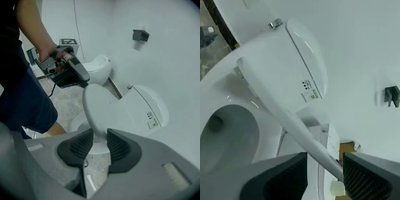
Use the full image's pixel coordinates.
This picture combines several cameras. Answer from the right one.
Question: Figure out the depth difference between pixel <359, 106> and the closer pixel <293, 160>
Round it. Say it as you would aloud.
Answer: Eighty-seven centimetres

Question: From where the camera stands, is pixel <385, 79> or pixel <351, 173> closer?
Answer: Pixel <351, 173>

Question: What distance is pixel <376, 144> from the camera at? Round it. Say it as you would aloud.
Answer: One hundred thirty-nine centimetres

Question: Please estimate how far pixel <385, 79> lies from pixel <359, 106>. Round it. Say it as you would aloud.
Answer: Thirty-six centimetres

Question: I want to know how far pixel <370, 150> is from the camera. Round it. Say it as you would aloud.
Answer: One hundred fifty-seven centimetres

